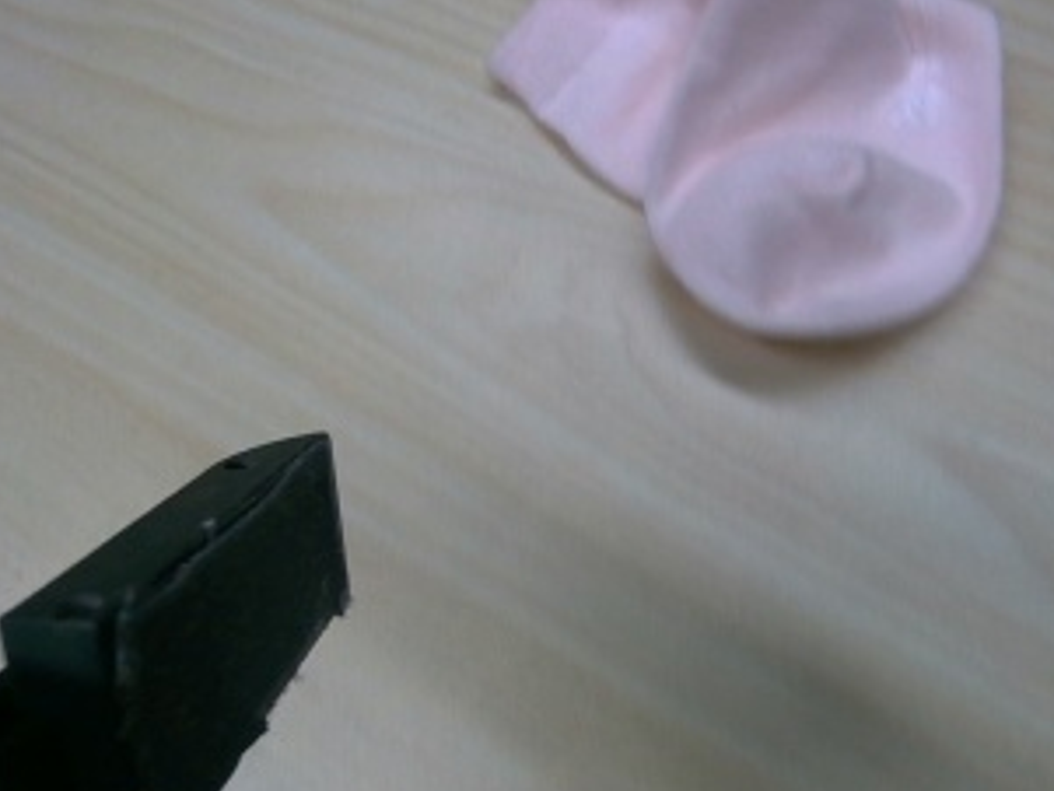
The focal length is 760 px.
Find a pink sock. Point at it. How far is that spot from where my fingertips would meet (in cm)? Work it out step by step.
Where the fingertips would meet: at (703, 456), depth ~ 11.2 cm
Pink sock: at (786, 113), depth ~ 18.0 cm
Forward = object depth - fingertip depth = 18.0 - 11.2 = 6.8 cm
Right of the fingertips ~ 2.5 cm
Down from the fingertips ~ -7.7 cm
Total distance = sqrt(forward**2 + right**2 + down**2) = sqrt(6.8**2 + 2.5**2 + (-7.7)**2) = 10.6 cm
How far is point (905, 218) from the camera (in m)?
0.17
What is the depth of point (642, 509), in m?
0.15
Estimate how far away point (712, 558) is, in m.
0.14
